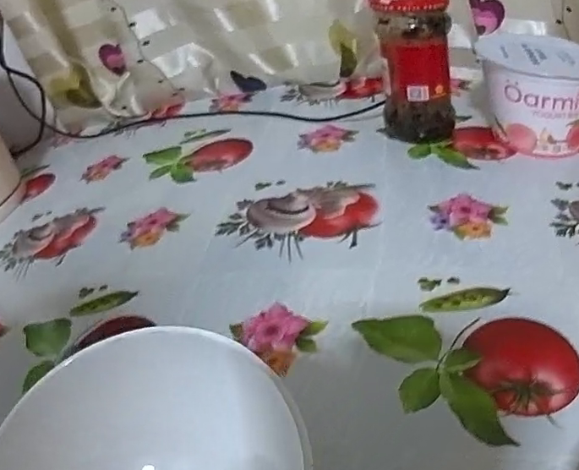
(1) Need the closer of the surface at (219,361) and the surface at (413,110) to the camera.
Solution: The nearer one is the surface at (219,361).
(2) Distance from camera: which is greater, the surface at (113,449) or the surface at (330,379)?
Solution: The surface at (330,379), by depth.
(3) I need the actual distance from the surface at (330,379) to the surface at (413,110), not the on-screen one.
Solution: I'd say 268 mm.
